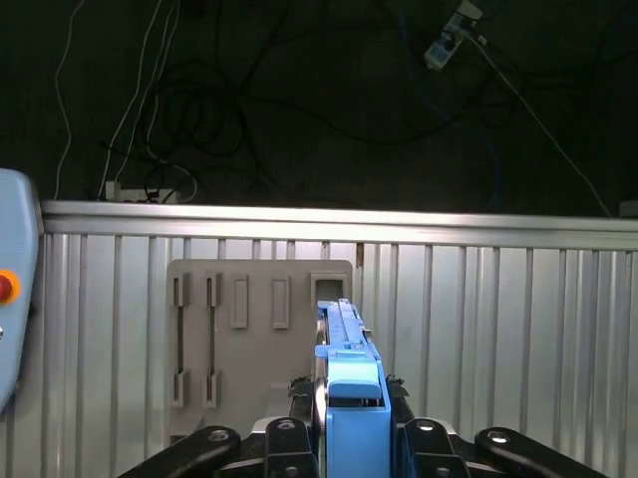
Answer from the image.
- How much farther off is pixel (33, 302) than pixel (369, 441)? Give it in cm. Leave out the unit.
= 32.2
- how far away is the grey slotted holder plate @ (248, 329) from the camera in this shot
Give it in cm. Leave out the unit.
= 44.4
- From the camera, how far is the disk @ (342, 333)? Give it in cm. Leave out the unit.
= 17.9
- If I'm looking through this camera, how far away is pixel (233, 88)? Give it in cm. Leave out the unit.
= 127.3
- What's the distance from my viewpoint to pixel (412, 46)? Give it in cm. Leave out the unit.
= 126.8
- Pixel (273, 336) — depth? Give it in cm. Leave out the unit.
= 44.3
